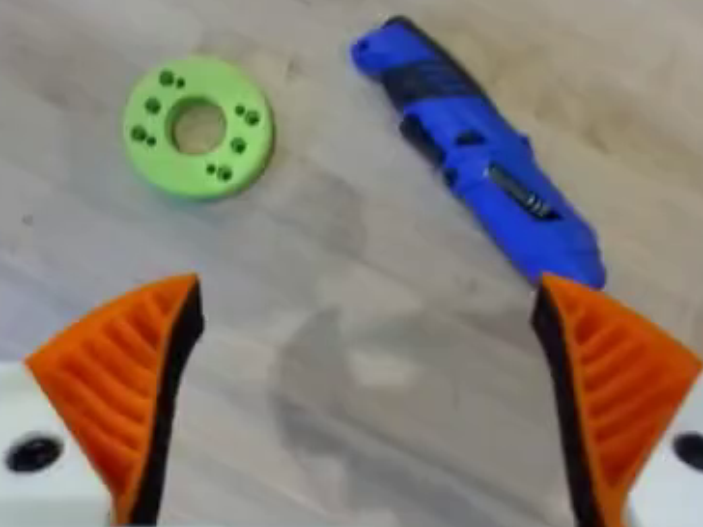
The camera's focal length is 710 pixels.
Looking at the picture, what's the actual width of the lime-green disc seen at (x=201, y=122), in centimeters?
9.1 cm

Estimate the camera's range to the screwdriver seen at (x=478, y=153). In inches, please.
16.2 in

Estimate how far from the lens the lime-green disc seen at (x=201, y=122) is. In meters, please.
0.448 m

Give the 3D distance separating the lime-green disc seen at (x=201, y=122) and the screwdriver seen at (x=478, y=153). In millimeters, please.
174 mm

